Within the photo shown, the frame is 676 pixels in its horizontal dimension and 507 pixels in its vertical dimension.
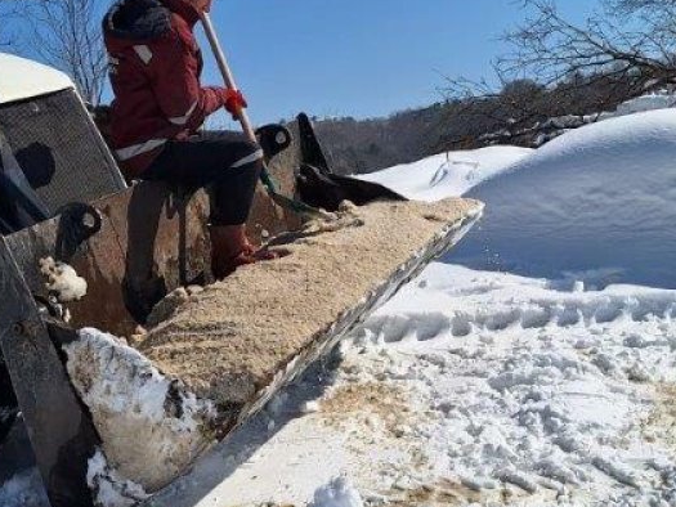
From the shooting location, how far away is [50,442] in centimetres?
292

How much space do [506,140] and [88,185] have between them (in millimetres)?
12342

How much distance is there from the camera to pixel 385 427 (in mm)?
3976

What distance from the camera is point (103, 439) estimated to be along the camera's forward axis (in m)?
2.84

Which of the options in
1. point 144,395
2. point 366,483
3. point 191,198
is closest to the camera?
point 144,395

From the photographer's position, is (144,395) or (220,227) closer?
(144,395)

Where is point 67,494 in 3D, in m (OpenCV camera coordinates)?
(-0.83, 0.74, 2.94)

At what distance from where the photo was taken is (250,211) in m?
4.49

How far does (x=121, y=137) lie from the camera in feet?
13.6

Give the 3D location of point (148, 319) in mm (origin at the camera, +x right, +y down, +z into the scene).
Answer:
(-720, 252, 3702)

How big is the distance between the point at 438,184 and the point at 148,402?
677 cm

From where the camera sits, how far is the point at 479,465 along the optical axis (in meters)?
3.52

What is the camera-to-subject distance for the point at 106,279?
11.8ft

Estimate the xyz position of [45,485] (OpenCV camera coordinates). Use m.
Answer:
(-0.90, 0.71, 2.95)

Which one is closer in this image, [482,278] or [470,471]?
[470,471]

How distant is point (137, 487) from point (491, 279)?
408 cm

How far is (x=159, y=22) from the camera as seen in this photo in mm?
3975

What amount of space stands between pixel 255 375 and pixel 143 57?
1.69 m

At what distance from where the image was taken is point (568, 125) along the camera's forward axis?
49.5 ft

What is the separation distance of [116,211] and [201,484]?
106 centimetres

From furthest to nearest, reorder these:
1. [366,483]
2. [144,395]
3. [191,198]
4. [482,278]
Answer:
[482,278] → [191,198] → [366,483] → [144,395]

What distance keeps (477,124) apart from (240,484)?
14.1m

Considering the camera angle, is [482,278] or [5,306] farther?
[482,278]
